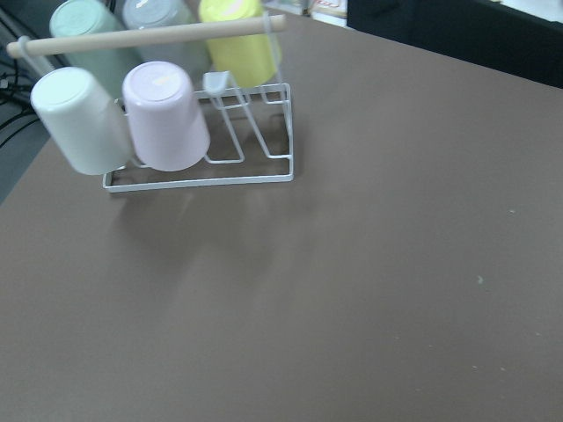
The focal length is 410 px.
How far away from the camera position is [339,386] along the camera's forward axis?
0.395 metres

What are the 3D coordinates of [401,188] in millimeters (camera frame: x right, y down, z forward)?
(135, -28, 461)

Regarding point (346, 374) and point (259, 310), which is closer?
point (346, 374)

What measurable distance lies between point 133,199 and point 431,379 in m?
0.381

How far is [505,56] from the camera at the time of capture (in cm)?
52.4

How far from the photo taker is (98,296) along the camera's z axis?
453 millimetres

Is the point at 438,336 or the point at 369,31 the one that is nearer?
the point at 438,336

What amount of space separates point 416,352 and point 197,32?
1.171 feet

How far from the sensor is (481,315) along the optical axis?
40.4cm

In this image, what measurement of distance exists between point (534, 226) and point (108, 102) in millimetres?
443

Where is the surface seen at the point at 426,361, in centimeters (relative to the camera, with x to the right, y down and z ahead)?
(13.9, 14.3, 39.4)

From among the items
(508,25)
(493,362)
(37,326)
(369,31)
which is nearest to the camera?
(493,362)

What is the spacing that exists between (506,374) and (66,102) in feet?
1.531

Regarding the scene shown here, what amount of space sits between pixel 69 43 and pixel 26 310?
0.961 ft

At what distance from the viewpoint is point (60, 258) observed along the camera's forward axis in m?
0.474

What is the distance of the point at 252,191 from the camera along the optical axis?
0.480m

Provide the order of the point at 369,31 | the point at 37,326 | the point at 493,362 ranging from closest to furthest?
the point at 493,362 → the point at 37,326 → the point at 369,31

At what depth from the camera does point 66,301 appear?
454 mm

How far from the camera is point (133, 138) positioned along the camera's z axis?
0.392m

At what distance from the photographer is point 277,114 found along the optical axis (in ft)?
1.684

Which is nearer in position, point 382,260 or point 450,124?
point 382,260

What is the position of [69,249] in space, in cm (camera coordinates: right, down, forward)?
(-24.9, 4.2, 47.8)

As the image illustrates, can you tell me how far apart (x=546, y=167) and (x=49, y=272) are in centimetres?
57.3
